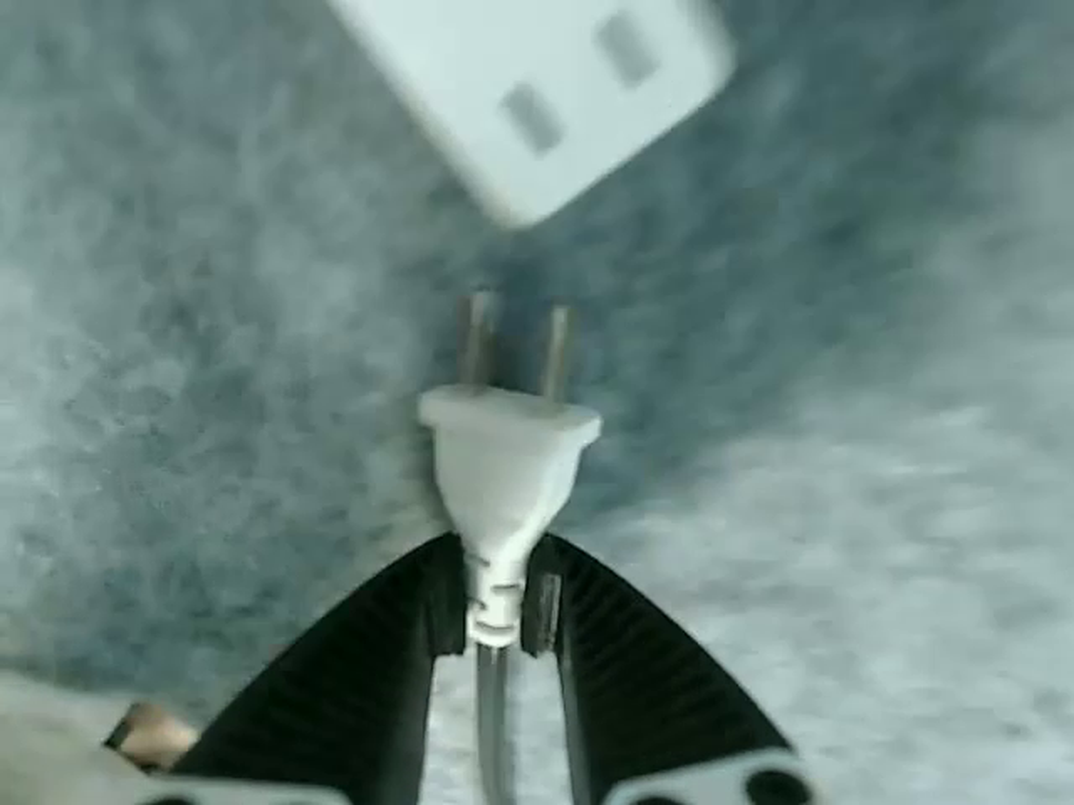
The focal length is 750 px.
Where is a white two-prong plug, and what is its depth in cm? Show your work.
Pixel: (509, 448)
Edge pixels: (436, 442), (570, 495)
Size in the image = √((570 − 436)² + (495 − 442)²) = 144 px
Physical size ≈ 2.1 cm
Distance from the camera = focal length × physical size / size in the image = 750 × 2.1 / 144 = 10.9 cm
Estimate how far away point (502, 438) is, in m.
0.101
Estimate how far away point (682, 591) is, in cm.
12.8
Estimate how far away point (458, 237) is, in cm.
10.4
